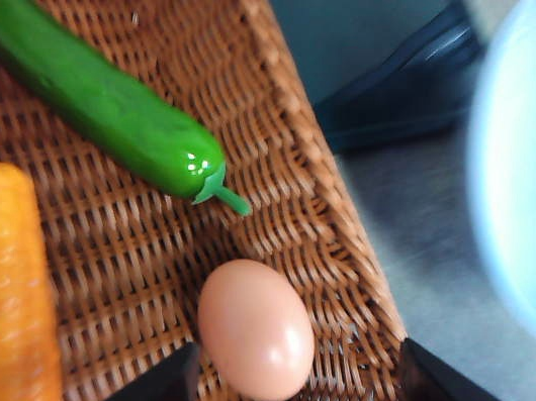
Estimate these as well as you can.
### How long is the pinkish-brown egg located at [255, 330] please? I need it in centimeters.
6 centimeters

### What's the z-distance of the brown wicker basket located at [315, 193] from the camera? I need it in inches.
8 inches

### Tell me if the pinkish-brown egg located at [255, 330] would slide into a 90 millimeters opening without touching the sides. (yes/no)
yes

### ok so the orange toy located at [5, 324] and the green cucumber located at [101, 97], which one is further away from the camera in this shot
the green cucumber

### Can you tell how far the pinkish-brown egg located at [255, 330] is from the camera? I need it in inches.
7 inches

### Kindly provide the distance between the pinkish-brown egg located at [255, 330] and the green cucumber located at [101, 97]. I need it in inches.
4 inches

